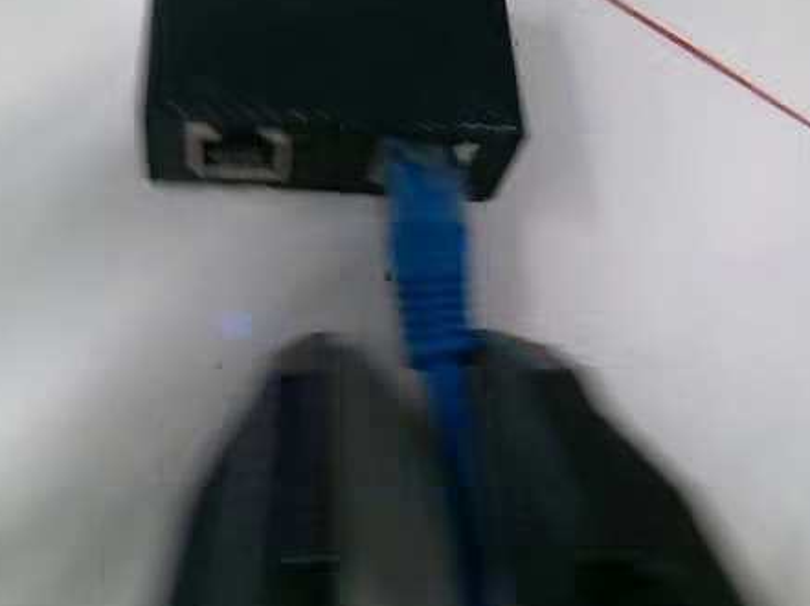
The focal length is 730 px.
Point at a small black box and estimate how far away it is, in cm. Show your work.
Location: (322, 32)
Edges: (152, 35), (511, 59)
Apparent size = √((511 − 152)² + (59 − 35)²) = 360 px
True size ≈ 5.1 cm
Distance from the camera = focal length × true size / apparent size = 730 × 5.1 / 360 = 10.3 cm
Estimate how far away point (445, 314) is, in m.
0.095
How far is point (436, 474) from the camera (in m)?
0.089
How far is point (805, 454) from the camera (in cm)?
11.1
